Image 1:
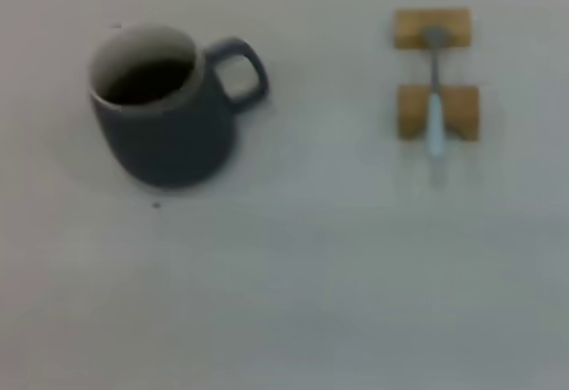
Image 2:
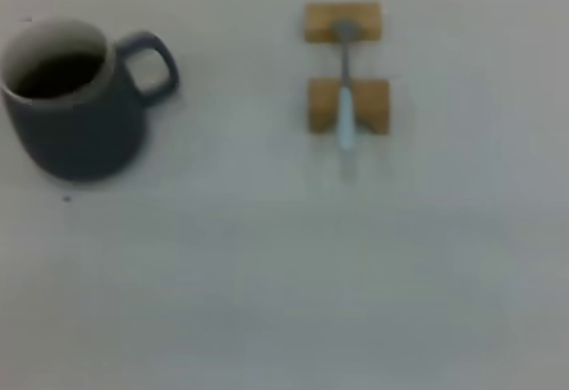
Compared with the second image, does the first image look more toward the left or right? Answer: left
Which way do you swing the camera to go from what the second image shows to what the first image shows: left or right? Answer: left
